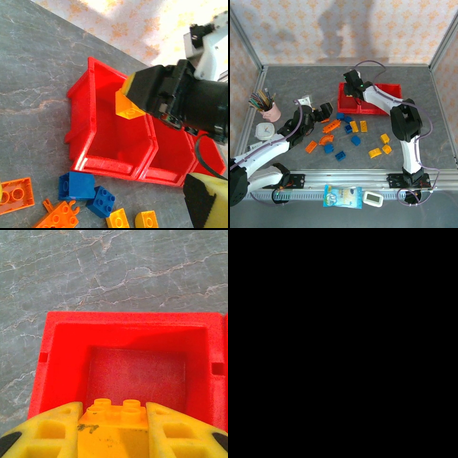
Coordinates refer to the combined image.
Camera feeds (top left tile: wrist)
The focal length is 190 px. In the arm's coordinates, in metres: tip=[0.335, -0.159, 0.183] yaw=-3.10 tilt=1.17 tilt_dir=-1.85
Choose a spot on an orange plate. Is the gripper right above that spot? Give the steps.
Orange plate: at (16, 195)
Going straight down, the gripper lands at: (3, 217)
Gap right in the picture: about 0.004 m
Gap up in the picture: about 0.021 m
Picture right, in the arm's axes = (cos(yaw), sin(yaw)) = (cos(-3.10), sin(-3.10)) = (-0.999, -0.042)
Picture up, in the arm's axes = (-sin(yaw), cos(yaw)) = (0.042, -0.999)
Move = gap right * picture right + gap up * picture up = 0.004 * (-0.999, -0.042) + 0.021 * (0.042, -0.999) = (-0.003, -0.021) m
Target = tip + move = (0.335, -0.159) + (-0.003, -0.021) = (0.332, -0.180) m
Length of the move = sqrt((-0.003)^2 + (-0.021)^2) = 0.021 m
Lined up (within 0.02 m)? 0.021 >= 0.02, so no
